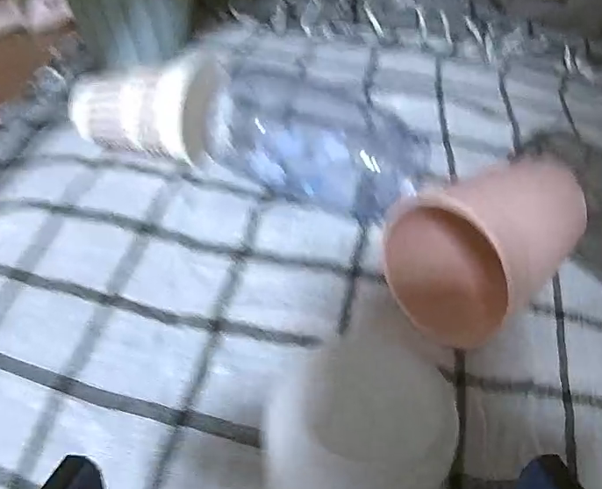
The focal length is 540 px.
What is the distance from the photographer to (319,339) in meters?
0.250

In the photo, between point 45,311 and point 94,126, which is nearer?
point 45,311

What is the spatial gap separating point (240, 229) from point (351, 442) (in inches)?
6.92

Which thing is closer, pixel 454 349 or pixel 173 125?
pixel 454 349

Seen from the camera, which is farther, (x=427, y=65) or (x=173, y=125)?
(x=427, y=65)

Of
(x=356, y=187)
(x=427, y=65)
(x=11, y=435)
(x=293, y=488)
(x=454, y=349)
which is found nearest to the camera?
(x=293, y=488)

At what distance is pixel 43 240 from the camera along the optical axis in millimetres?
292

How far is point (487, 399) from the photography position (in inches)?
8.96

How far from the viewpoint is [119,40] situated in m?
0.436

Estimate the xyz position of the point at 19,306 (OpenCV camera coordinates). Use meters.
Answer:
(-0.149, 0.029, 0.256)

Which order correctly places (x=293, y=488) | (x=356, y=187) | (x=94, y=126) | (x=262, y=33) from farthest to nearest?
1. (x=262, y=33)
2. (x=94, y=126)
3. (x=356, y=187)
4. (x=293, y=488)

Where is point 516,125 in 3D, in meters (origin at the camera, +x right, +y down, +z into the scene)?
(0.174, -0.100, 0.408)

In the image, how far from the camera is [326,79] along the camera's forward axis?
1.467ft

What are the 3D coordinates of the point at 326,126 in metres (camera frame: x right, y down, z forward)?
(0.013, -0.063, 0.285)

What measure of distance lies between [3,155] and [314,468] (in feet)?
1.106

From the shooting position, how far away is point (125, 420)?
0.213 metres

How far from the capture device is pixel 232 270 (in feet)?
0.918

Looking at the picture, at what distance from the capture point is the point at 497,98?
1.456 feet

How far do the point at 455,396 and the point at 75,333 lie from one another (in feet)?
0.602

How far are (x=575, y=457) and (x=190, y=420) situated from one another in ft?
0.563

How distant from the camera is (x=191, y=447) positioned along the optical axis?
20.6 centimetres

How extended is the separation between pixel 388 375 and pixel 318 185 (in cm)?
14.7

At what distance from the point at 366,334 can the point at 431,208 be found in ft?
0.219
